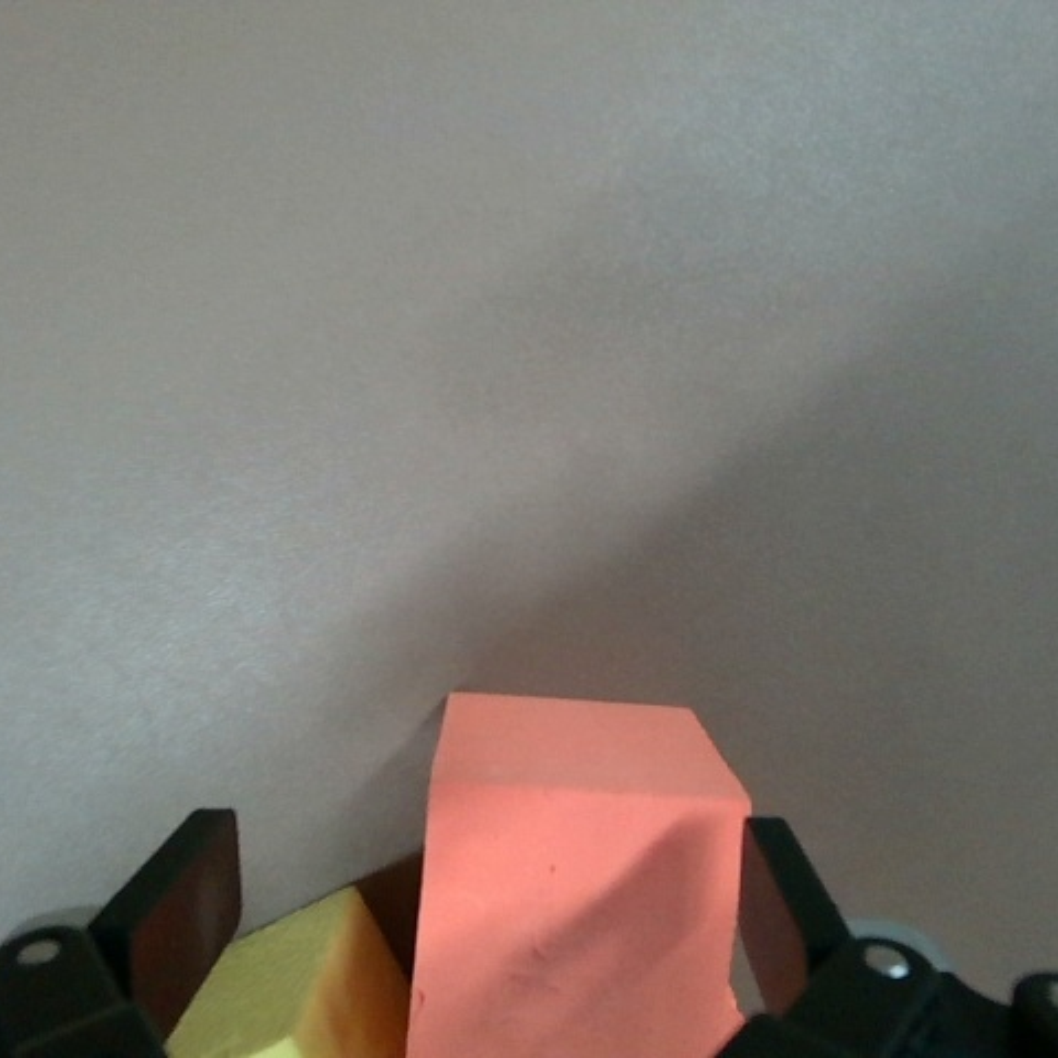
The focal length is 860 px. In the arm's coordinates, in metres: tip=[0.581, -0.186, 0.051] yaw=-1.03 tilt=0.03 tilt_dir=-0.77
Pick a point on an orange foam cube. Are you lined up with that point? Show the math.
Orange foam cube: pixel (571, 880)
Where the gripper would land: (491, 861)
Offset right in the image ≈ 0.015 m
Offset up in the image ≈ -0.003 m
Image right, in the arm's axes = (cos(yaw), sin(yaw)) = (cos(-1.03), sin(-1.03)) = (0.515, -0.857)
Image up, in the arm's axes = (-sin(yaw), cos(yaw)) = (0.857, 0.515)
Move = offset right · image right + offset up · image up = 0.015 · (0.515, -0.857) + (-0.003) · (0.857, 0.515) = (0.005, -0.014) m
Goal = tip + move = (0.581, -0.186) + (0.005, -0.014) = (0.586, -0.200) m
Length of the move = √(0.005² + (-0.014)²) = 0.015 m
Lined up (within 0.02 m)? 0.015 < 0.02, so yes
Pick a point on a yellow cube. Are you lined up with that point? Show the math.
Yellow cube: pixel (283, 990)
Where the gripper would land: (491, 861)
Offset right in the image ≈ -0.047 m
Offset up in the image ≈ -0.038 m
Image right, in the arm's axes = (cos(yaw), sin(yaw)) = (cos(-1.03), sin(-1.03)) = (0.515, -0.857)
Image up, in the arm's axes = (-sin(yaw), cos(yaw)) = (0.857, 0.515)
Move = offset right · image right + offset up · image up = -0.047 · (0.515, -0.857) + (-0.038) · (0.857, 0.515) = (-0.057, 0.021) m
Goal = tip + move = (0.581, -0.186) + (-0.057, 0.021) = (0.524, -0.165) m
Length of the move = √((-0.057)² + 0.021²) = 0.061 m
Lined up (within 0.02 m)? 0.061 ≥ 0.02, so no
